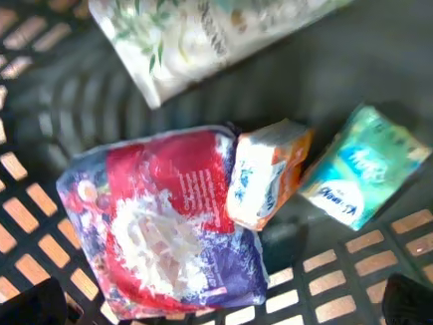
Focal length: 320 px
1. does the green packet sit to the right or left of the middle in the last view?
Right
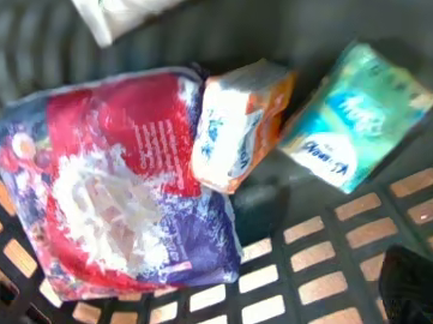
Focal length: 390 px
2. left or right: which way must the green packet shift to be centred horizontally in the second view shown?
Left
